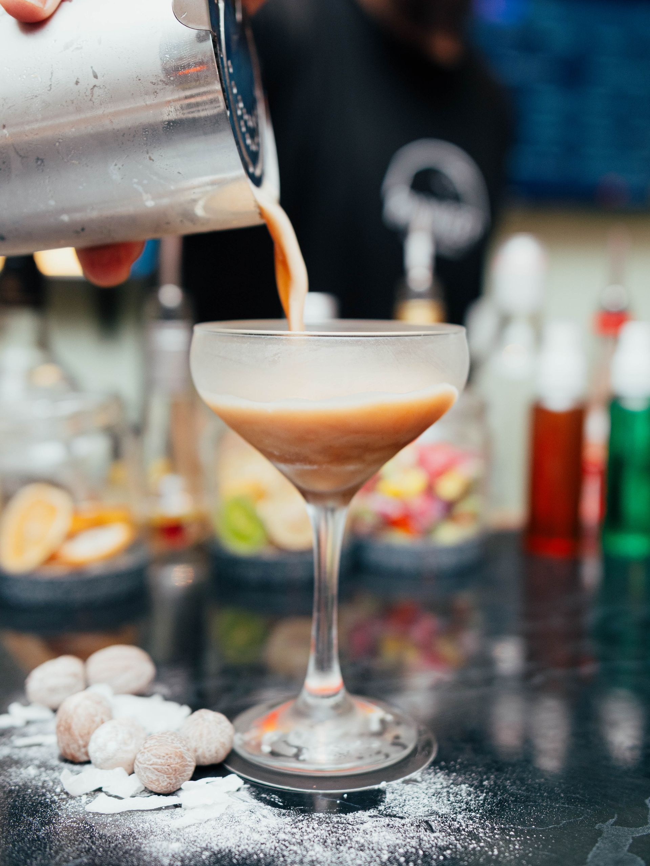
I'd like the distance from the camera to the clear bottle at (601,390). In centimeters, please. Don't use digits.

Eighty-nine centimetres

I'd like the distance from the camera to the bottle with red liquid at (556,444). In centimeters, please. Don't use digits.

Seventy-six centimetres

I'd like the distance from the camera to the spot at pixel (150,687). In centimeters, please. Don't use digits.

Fifty-seven centimetres

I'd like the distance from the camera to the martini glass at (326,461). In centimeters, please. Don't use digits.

Fifty-three centimetres

